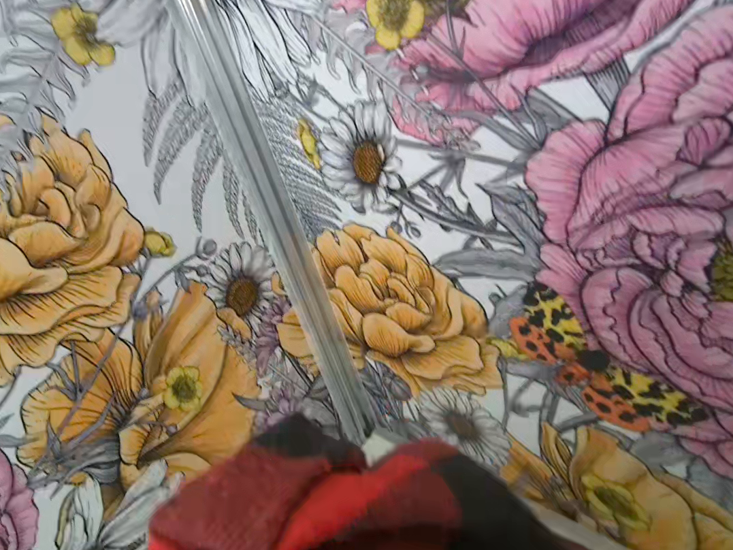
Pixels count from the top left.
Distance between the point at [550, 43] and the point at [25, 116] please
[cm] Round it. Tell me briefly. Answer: 46 cm
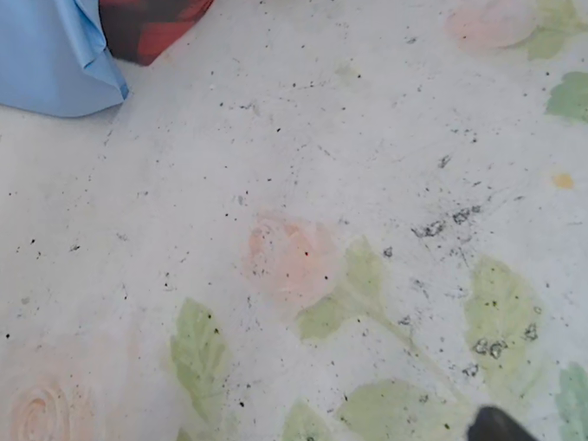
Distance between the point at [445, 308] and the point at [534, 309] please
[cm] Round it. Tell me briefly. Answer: 3 cm
